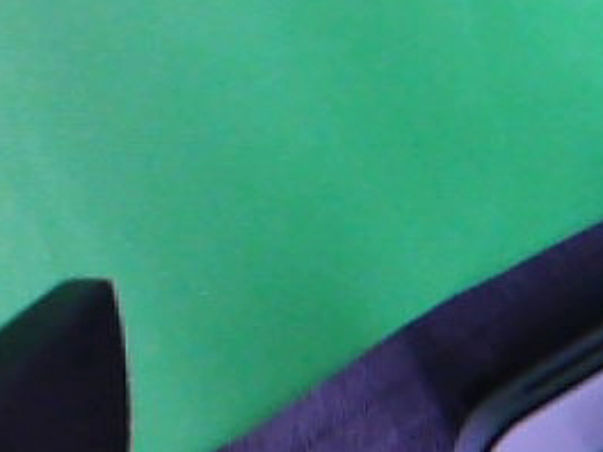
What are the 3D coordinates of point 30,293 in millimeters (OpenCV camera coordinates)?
(-77, 18, 347)

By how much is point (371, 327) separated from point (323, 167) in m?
0.050

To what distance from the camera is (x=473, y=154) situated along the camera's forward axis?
34.3 centimetres

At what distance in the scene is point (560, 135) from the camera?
342 millimetres

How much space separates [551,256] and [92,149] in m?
0.162

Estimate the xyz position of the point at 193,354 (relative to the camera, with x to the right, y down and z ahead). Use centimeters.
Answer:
(-3.1, 3.7, 34.6)

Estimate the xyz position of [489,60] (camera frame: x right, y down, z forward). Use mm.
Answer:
(58, -50, 342)

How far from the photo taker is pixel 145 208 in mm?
346

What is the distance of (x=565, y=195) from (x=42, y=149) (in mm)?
157

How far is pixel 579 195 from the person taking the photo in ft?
1.122

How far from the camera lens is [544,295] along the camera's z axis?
1.313 feet

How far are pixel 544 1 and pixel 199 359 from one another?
0.150m

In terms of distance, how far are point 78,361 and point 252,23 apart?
0.801 feet

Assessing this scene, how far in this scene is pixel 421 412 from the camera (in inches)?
16.04

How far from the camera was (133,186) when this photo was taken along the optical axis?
0.346m

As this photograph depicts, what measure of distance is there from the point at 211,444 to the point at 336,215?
7.4cm

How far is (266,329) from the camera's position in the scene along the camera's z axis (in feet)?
1.133

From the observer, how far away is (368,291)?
0.344 m
